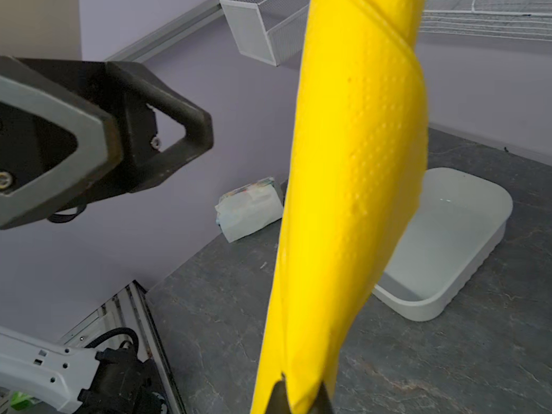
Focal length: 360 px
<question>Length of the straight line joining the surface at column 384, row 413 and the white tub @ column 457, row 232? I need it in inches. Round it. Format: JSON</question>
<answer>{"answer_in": 11}</answer>
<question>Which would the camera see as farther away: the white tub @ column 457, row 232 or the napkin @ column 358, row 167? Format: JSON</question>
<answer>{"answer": "white tub"}</answer>
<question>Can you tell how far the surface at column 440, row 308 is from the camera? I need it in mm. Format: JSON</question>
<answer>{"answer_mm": 485}</answer>
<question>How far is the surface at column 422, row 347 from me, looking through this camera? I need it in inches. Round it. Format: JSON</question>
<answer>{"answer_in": 19}</answer>
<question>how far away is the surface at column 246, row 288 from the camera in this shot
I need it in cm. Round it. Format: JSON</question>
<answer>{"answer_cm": 69}</answer>
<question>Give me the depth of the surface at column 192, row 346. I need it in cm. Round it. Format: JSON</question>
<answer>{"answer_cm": 64}</answer>
